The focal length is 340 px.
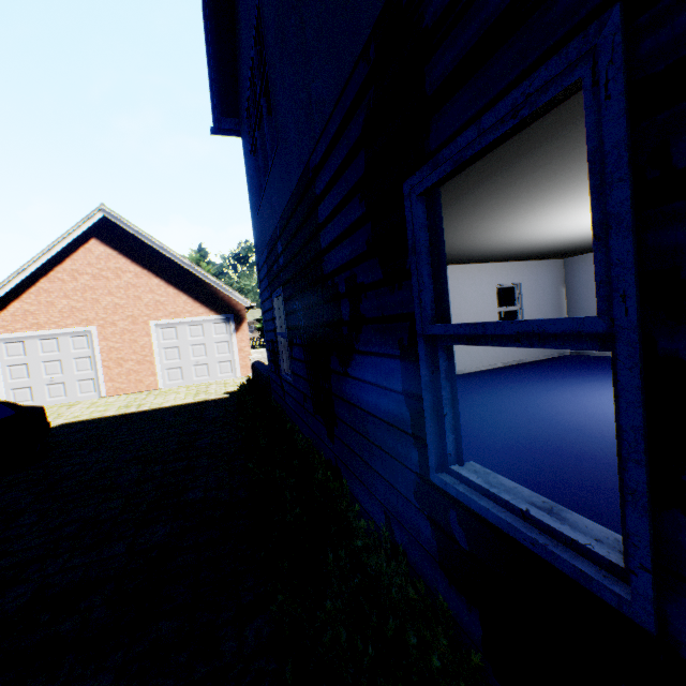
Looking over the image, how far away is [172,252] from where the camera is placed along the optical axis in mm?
14703

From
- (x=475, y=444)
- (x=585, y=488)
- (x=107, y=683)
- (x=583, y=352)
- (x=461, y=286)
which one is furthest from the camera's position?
(x=583, y=352)

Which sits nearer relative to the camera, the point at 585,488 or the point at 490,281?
the point at 585,488

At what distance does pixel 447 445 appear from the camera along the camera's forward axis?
5.88 ft

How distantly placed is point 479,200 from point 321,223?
232 centimetres

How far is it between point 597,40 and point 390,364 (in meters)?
1.65

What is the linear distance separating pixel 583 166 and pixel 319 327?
320 cm

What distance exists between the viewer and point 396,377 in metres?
2.15

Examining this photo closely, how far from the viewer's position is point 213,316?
52.1ft

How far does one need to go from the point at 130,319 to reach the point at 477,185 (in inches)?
603

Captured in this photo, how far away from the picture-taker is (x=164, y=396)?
14.0m

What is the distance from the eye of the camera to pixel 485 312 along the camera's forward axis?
10492mm

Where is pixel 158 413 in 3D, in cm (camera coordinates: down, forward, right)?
(239, 1166, -629)

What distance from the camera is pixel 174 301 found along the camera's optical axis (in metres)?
15.3

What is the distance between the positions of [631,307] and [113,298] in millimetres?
17328

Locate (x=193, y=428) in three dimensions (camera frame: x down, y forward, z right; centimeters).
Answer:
(229, 921, -402)

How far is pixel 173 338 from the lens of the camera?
15383 mm

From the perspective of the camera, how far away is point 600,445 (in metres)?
4.32

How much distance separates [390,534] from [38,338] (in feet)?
55.6

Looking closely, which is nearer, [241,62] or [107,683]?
[107,683]

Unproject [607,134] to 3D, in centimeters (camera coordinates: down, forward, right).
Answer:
(-53, 87, 67)

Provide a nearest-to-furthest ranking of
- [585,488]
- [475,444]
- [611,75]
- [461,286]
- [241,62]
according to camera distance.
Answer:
[611,75], [585,488], [475,444], [241,62], [461,286]

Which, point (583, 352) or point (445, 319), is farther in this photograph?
point (583, 352)
